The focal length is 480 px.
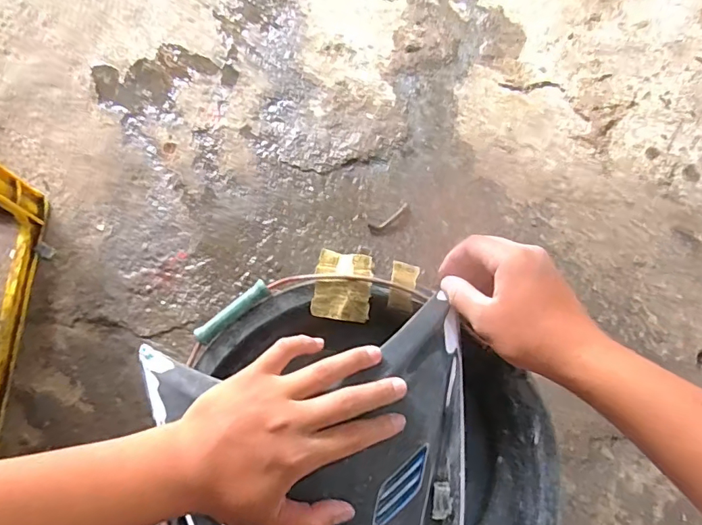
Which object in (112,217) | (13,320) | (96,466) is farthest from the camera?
(112,217)

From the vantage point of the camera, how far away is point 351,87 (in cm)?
78.9

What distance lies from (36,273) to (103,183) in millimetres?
162

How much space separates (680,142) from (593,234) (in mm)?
222

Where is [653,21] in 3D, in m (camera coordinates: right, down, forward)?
(0.521, -0.417, 0.819)

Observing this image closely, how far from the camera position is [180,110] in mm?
777

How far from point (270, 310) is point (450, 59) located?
58.9 centimetres

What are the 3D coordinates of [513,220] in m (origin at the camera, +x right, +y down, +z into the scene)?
(0.247, -0.063, 0.725)

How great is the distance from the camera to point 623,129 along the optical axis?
0.762 metres

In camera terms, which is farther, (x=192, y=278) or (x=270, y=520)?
(x=192, y=278)

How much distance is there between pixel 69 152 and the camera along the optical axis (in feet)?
2.506

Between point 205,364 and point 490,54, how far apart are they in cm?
69.2

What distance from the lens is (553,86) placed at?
784mm

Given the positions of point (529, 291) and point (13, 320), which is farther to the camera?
point (13, 320)

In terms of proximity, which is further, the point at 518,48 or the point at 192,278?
the point at 518,48

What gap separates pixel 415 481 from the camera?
36.3 cm

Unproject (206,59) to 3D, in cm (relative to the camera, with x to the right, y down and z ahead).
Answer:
(-24.0, -33.7, 80.0)

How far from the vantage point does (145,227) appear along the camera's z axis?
723 mm

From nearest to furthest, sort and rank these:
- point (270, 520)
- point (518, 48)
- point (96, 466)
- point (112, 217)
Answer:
point (96, 466) < point (270, 520) < point (112, 217) < point (518, 48)

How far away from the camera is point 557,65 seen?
0.795 metres

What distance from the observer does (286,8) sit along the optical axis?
0.827m

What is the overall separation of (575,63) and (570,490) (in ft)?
2.177

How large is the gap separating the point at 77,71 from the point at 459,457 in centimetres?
83.1
